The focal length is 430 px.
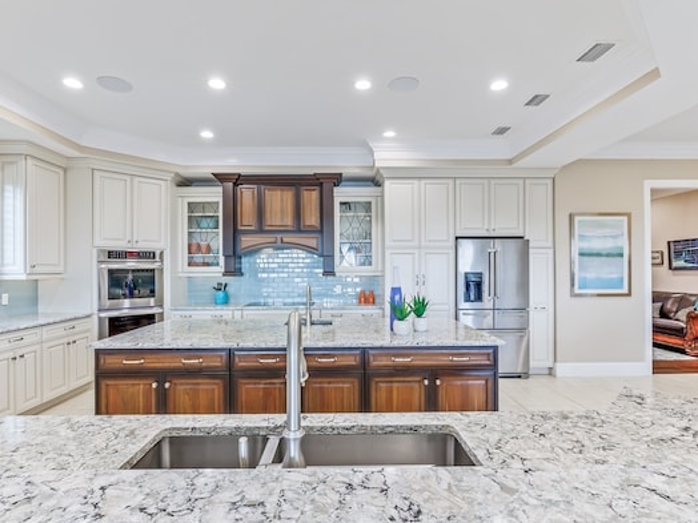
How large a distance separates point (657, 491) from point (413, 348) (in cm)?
193

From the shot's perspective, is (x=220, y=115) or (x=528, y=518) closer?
(x=528, y=518)

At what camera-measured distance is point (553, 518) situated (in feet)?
2.23

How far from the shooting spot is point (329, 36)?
9.03 feet

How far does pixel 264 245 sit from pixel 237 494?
193 inches

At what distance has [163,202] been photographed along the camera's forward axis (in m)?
5.21

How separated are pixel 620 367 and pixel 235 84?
5.34 m

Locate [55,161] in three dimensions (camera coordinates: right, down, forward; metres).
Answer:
(-3.04, -1.03, 4.40)

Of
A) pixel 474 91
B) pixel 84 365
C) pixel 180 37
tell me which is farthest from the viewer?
pixel 84 365

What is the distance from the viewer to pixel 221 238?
5.55m

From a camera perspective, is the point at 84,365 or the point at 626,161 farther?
the point at 626,161

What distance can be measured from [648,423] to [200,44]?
307 centimetres

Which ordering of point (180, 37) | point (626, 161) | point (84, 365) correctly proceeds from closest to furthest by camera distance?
point (180, 37) → point (84, 365) → point (626, 161)

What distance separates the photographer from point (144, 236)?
5.04 meters

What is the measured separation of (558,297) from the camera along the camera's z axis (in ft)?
17.4

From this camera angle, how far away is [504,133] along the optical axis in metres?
4.72

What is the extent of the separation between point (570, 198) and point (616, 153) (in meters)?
0.74

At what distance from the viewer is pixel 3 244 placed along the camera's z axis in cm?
402

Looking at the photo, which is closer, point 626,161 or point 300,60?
point 300,60

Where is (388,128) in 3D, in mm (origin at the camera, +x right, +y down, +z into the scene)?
(407, -1390, 4520)

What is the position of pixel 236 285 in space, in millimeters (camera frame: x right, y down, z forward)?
(-1560, 333, 5904)

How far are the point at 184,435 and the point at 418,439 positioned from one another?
0.68m

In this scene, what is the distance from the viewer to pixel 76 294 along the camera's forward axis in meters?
4.56
